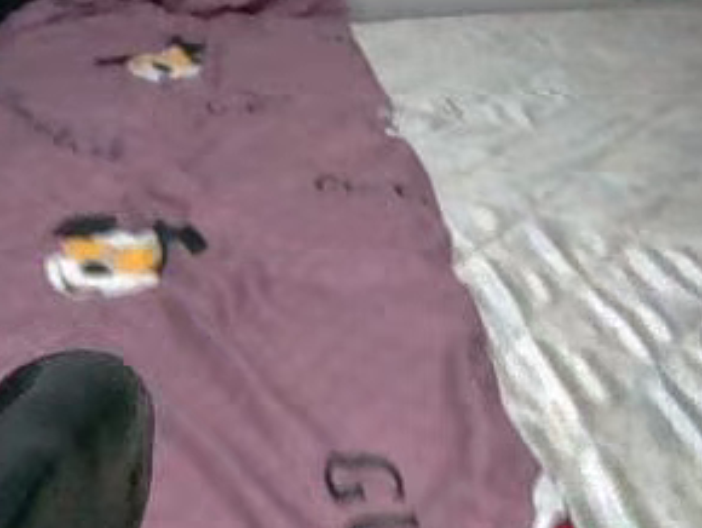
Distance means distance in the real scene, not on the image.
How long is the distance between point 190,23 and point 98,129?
0.357m

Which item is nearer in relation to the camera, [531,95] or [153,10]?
[531,95]

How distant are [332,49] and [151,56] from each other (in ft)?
0.699

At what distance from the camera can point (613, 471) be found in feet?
1.784

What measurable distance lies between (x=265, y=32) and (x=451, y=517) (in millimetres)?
901

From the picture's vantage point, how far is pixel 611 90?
1150 millimetres

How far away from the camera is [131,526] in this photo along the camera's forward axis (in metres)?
0.101

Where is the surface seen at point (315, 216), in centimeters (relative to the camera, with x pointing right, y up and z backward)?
(-2.8, 3.7, -79.3)

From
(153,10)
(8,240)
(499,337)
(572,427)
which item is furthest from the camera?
(153,10)

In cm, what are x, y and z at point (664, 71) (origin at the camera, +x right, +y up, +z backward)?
(38.5, 23.5, -121.3)

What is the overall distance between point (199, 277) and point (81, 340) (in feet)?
0.340

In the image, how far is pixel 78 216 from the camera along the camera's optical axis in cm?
82.3

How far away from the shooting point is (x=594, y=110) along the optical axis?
1.090m

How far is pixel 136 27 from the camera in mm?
1252

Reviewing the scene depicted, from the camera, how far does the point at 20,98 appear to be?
1.061 meters

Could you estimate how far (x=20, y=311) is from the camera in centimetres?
69.0

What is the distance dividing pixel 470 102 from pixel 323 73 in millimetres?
169

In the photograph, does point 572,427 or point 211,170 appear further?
point 211,170

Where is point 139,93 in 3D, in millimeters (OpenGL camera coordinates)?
(-222, 177, -1067)

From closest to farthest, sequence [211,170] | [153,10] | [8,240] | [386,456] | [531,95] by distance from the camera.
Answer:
[386,456] < [8,240] < [211,170] < [531,95] < [153,10]

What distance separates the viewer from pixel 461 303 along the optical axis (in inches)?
26.39

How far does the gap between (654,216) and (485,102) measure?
0.333 meters

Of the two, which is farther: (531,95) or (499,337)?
(531,95)
